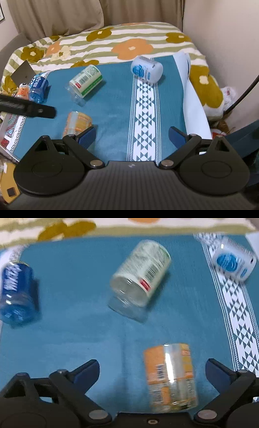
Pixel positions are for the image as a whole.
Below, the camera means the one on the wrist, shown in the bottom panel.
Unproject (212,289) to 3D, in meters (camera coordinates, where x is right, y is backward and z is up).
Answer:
(0.143, -0.294, 0.058)

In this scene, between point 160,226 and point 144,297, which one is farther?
point 160,226

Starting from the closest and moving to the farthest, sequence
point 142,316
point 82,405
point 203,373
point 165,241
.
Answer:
1. point 82,405
2. point 203,373
3. point 142,316
4. point 165,241

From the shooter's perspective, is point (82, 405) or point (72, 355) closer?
point (82, 405)

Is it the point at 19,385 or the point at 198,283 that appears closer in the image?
the point at 19,385

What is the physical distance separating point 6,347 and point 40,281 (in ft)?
0.430

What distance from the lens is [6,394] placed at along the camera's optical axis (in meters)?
0.075

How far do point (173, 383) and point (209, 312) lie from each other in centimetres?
14.7

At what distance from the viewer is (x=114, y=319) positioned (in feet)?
0.902

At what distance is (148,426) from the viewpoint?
0.056 metres

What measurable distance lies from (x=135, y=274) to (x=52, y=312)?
147mm

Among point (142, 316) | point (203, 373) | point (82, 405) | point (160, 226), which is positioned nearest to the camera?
point (82, 405)

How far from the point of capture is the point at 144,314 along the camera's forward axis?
27.7 centimetres

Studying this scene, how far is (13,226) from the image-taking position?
632mm

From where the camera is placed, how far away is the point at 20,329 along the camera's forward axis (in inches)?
10.56

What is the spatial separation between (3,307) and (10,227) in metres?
0.677

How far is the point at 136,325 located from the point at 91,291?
93mm

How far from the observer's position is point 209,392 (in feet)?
0.766

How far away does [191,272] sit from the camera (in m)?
0.307

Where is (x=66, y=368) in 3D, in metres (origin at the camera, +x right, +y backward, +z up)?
(-0.092, -0.248, -0.064)

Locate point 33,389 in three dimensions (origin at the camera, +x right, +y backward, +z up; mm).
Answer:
(-49, -79, -33)

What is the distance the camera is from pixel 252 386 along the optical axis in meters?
0.075

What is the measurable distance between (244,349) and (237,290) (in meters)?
0.111
